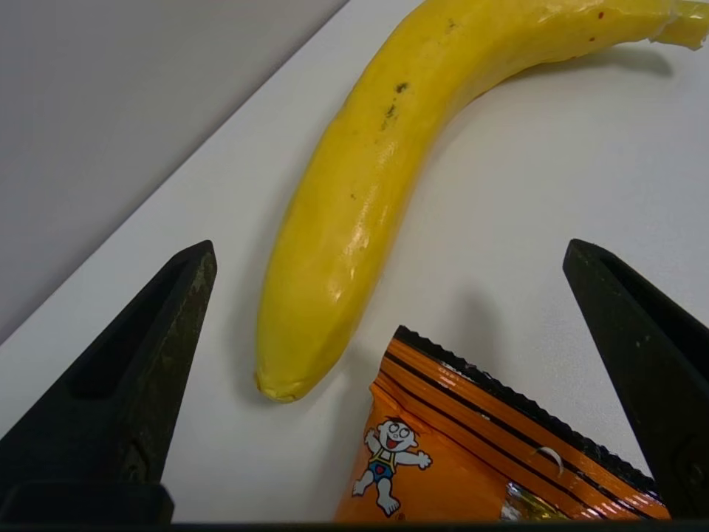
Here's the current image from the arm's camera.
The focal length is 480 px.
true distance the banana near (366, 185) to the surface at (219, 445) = 9.7 cm
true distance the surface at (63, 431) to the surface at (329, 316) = 8.0 cm
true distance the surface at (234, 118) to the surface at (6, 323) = 11.7 cm
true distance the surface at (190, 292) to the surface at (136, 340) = 1.7 cm
